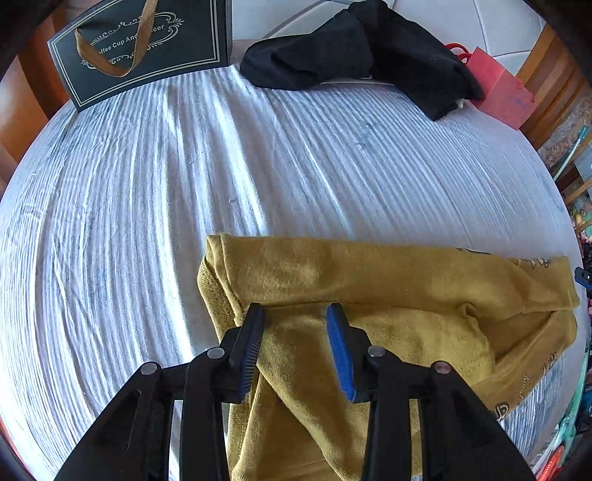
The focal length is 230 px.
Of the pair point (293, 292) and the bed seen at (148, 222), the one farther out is the bed seen at (148, 222).
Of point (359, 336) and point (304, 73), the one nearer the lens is point (359, 336).
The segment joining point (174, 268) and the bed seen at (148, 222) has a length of 1.8 inches.
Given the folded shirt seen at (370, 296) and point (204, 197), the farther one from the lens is point (204, 197).
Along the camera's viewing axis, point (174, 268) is 5.3 inches out.
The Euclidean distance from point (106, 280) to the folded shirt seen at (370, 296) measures 7.3 inches.
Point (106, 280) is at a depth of 4.9 inches.
